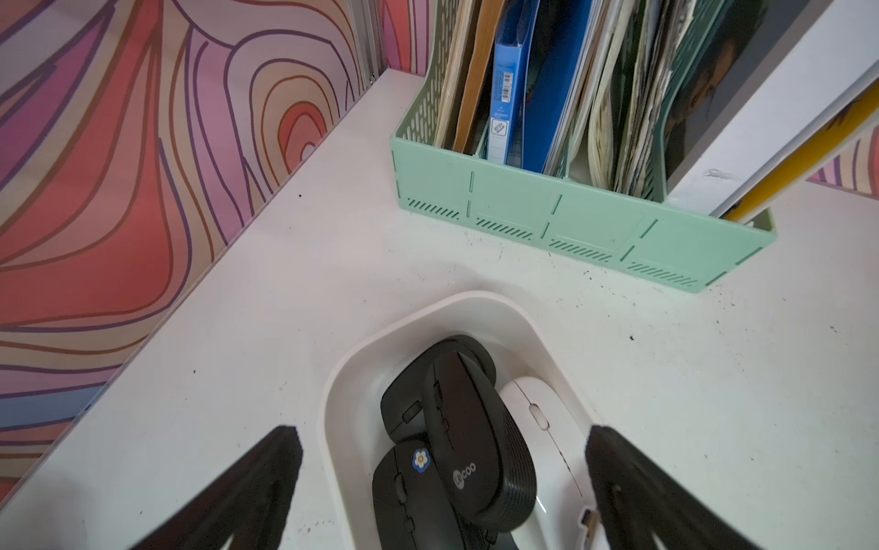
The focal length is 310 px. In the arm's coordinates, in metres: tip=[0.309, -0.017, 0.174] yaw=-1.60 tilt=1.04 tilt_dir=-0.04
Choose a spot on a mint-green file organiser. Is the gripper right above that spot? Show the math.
Mint-green file organiser: pixel (570, 223)
Going straight down, the gripper lands at: (435, 463)
Error right in the image ~ 0.126 m
Error up in the image ~ 0.182 m
Image right, in the arm's axes = (cos(yaw), sin(yaw)) = (cos(-1.60), sin(-1.60)) = (-0.029, -1.000)
Image up, in the arm's axes = (-sin(yaw), cos(yaw)) = (1.000, -0.029)
Move = error right * image right + error up * image up = 0.126 * (-0.029, -1.000) + 0.182 * (1.000, -0.029) = (0.178, -0.131) m
New position = tip + move = (0.309, -0.017) + (0.178, -0.131) = (0.487, -0.148) m
Distance to move = sqrt(0.178**2 + (-0.131)**2) = 0.221 m
Lined up (within 0.02 m)? 0.221 >= 0.02, so no
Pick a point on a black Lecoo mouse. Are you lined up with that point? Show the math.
Black Lecoo mouse: pixel (475, 442)
Going straight down, the gripper lands at: (435, 463)
Error right in the image ~ 0.023 m
Error up in the image ~ 0.009 m
Image right, in the arm's axes = (cos(yaw), sin(yaw)) = (cos(-1.60), sin(-1.60)) = (-0.029, -1.000)
Image up, in the arm's axes = (-sin(yaw), cos(yaw)) = (1.000, -0.029)
Move = error right * image right + error up * image up = 0.023 * (-0.029, -1.000) + 0.009 * (1.000, -0.029) = (0.008, -0.023) m
New position = tip + move = (0.309, -0.017) + (0.008, -0.023) = (0.317, -0.040) m
Distance to move = sqrt(0.008**2 + (-0.023)**2) = 0.024 m
Lined up (within 0.02 m)? 0.024 >= 0.02, so no
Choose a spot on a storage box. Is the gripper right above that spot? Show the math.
Storage box: pixel (475, 299)
Going straight down, the gripper lands at: (435, 463)
Error right in the image ~ 0.030 m
Error up in the image ~ 0.104 m
Image right, in the arm's axes = (cos(yaw), sin(yaw)) = (cos(-1.60), sin(-1.60)) = (-0.029, -1.000)
Image up, in the arm's axes = (-sin(yaw), cos(yaw)) = (1.000, -0.029)
Move = error right * image right + error up * image up = 0.030 * (-0.029, -1.000) + 0.104 * (1.000, -0.029) = (0.103, -0.033) m
New position = tip + move = (0.309, -0.017) + (0.103, -0.033) = (0.412, -0.050) m
Distance to move = sqrt(0.103**2 + (-0.033)**2) = 0.108 m
Lined up (within 0.02 m)? 0.108 >= 0.02, so no
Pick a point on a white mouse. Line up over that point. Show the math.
White mouse: pixel (539, 429)
Going straight down, the gripper lands at: (435, 463)
Error right in the image ~ 0.066 m
Error up in the image ~ 0.017 m
Image right, in the arm's axes = (cos(yaw), sin(yaw)) = (cos(-1.60), sin(-1.60)) = (-0.029, -1.000)
Image up, in the arm's axes = (-sin(yaw), cos(yaw)) = (1.000, -0.029)
Move = error right * image right + error up * image up = 0.066 * (-0.029, -1.000) + 0.017 * (1.000, -0.029) = (0.015, -0.066) m
New position = tip + move = (0.309, -0.017) + (0.015, -0.066) = (0.324, -0.083) m
Distance to move = sqrt(0.015**2 + (-0.066)**2) = 0.068 m
Lined up before the move (within 0.02 m)? 0.068 >= 0.02, so no
